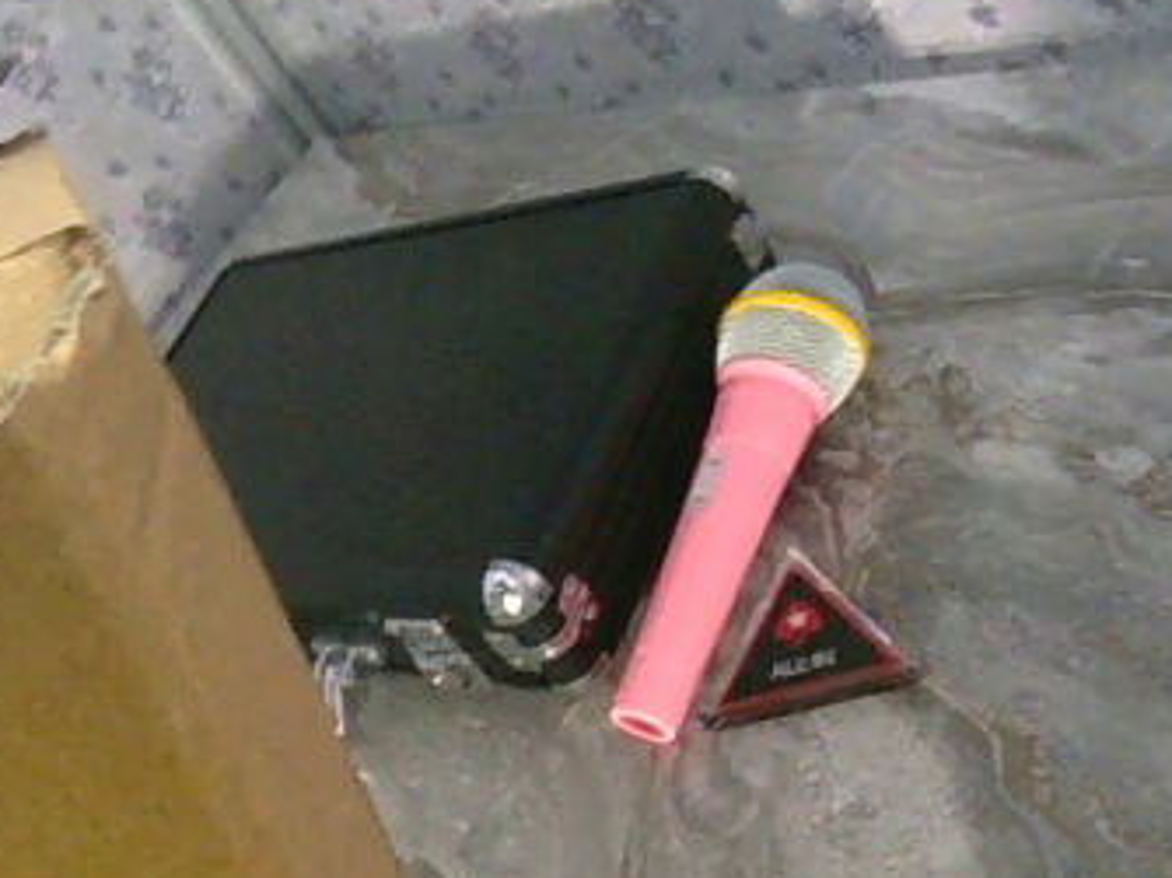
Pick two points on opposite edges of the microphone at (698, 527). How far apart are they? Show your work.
Real size ~ 16.0 cm
Endpoints: (623, 675), (831, 267)
Apparent size = sqrt((831 - 623)**2 + (675 - 267)**2) = 458 px
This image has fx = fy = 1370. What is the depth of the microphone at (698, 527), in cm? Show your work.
Distance = focal length * real size / apparent size = 1370 * 16.0 / 458 = 47.9 cm
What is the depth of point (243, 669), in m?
0.09
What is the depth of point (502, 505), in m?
0.45
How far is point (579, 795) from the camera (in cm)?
44.5
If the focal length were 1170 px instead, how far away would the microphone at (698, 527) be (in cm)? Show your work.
Distance = focal length * real size / apparent size = 1170 * 16.0 / 458 = 40.9 cm
